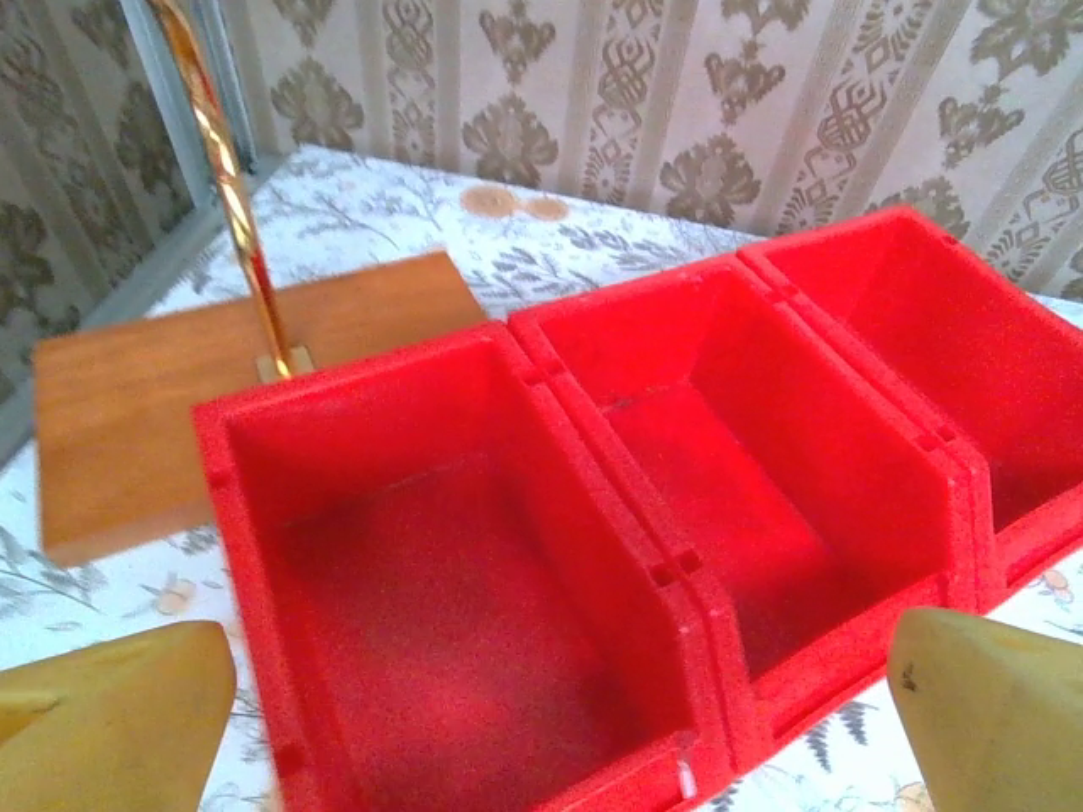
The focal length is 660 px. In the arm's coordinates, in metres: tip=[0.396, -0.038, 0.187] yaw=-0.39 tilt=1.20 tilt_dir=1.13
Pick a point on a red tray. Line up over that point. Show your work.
Red tray: pixel (562, 559)
Spot straight below the gripper: below the picture
Error right in the picture: about 0.020 m
Error up in the picture: about 0.098 m
Picture right, in the arm's axes = (cos(yaw), sin(yaw)) = (cos(-0.39), sin(-0.39)) = (0.925, -0.380)
Picture up, in the arm's axes = (-sin(yaw), cos(yaw)) = (0.380, 0.925)
Move = error right * picture right + error up * picture up = 0.020 * (0.925, -0.380) + 0.098 * (0.380, 0.925) = (0.056, 0.083) m
Goal = tip + move = (0.396, -0.038) + (0.056, 0.083) = (0.452, 0.045) m
Length of the move = sqrt(0.056^2 + 0.083^2) = 0.100 m
Lined up already (within 0.02 m)? 0.100 >= 0.02, so no
